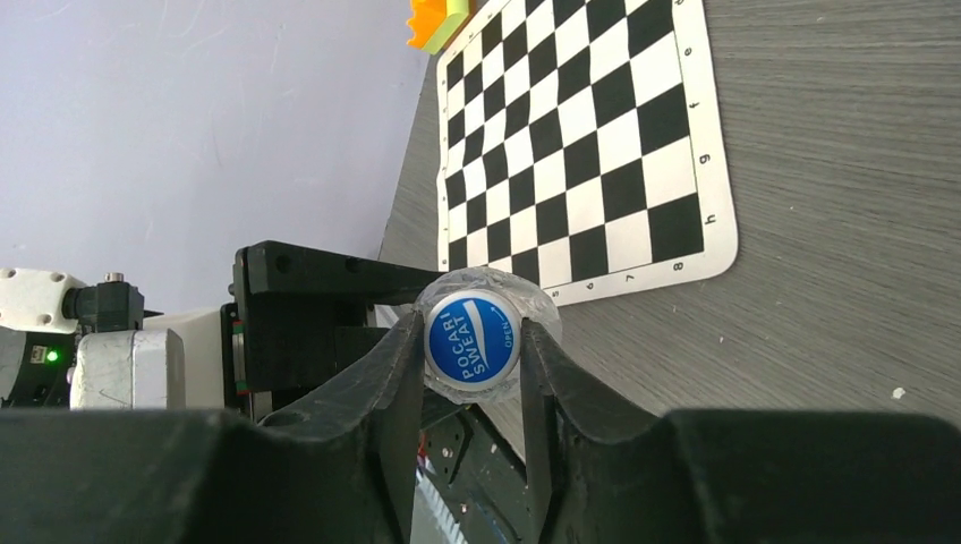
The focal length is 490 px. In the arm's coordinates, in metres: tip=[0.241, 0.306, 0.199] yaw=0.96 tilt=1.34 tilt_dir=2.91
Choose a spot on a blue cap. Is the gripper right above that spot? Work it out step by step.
Blue cap: at (472, 340)
Going straight down, the gripper lands at: (779, 357)
Error right in the picture ≈ 0.011 m (as if seen from straight overhead; perspective puts the point's pixel left of the landing spot)
Error up in the picture ≈ -0.005 m (as if seen from straight overhead; perspective puts the point's pixel above the landing spot)
Picture right, in the arm's axes = (cos(yaw), sin(yaw)) = (cos(0.96), sin(0.96)) = (0.574, 0.819)
Picture up, in the arm's axes = (-sin(yaw), cos(yaw)) = (-0.819, 0.574)
Move = error right × picture right + error up × picture up = 0.011 × (0.574, 0.819) + (-0.005) × (-0.819, 0.574) = (0.010, 0.006) m
Goal = tip + move = (0.241, 0.306) + (0.010, 0.006) = (0.251, 0.312) m
Length of the move = √(0.010² + 0.006²) = 0.012 m
Lined up (within 0.02 m)? 0.012 < 0.02, so yes
